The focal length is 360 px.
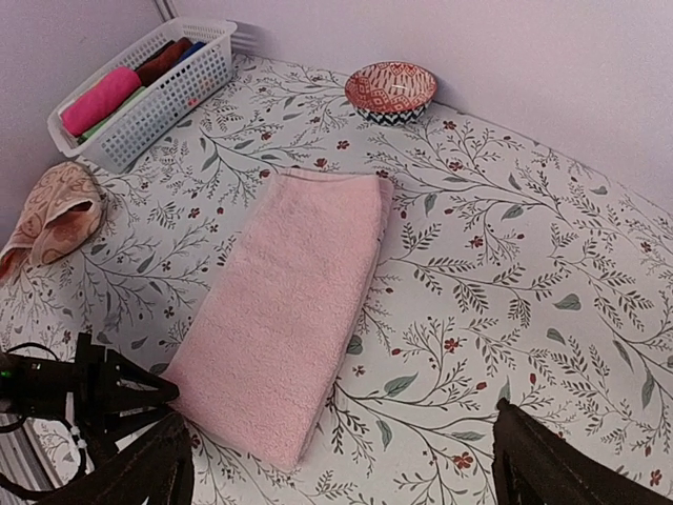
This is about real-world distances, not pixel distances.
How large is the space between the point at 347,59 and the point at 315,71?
73mm

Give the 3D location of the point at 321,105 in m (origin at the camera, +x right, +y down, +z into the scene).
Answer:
(-0.025, -0.214, 0.503)

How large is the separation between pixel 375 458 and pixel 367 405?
0.048m

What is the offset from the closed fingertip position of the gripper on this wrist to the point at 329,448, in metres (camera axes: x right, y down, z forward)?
(-0.009, 0.121, 0.187)

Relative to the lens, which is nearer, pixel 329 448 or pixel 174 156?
pixel 329 448

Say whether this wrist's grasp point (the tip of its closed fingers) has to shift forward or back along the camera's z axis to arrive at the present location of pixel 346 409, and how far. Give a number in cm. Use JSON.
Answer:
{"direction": "forward", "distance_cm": 20.3}

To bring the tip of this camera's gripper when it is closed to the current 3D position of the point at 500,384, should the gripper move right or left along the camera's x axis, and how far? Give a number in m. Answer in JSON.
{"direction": "right", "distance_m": 0.143}

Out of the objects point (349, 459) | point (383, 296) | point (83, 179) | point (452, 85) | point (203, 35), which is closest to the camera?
point (349, 459)

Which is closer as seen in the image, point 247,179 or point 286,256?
point 286,256

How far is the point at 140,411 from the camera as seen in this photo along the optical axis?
0.280 m

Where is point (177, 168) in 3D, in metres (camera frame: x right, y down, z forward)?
(-0.241, -0.121, 0.491)

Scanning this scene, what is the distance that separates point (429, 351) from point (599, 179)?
1.037 ft

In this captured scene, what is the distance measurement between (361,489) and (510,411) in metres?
0.235

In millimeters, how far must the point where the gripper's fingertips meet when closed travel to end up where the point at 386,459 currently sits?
219

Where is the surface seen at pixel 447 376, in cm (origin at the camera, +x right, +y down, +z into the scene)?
(9.7, 11.2, 29.6)

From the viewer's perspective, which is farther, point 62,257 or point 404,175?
point 62,257

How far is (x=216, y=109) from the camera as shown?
54.8 centimetres

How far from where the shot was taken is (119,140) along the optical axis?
460 millimetres

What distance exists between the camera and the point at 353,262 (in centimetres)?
36.3

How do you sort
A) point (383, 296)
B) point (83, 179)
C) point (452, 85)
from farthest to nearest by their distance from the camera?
point (83, 179)
point (452, 85)
point (383, 296)

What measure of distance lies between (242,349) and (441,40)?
429 millimetres

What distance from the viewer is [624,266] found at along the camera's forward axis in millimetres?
310

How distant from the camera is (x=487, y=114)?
433 mm

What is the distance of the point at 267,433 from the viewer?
0.957 ft

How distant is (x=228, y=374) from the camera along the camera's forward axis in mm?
326

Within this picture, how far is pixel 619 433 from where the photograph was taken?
0.232 meters

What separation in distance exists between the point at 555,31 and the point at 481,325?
1.049ft
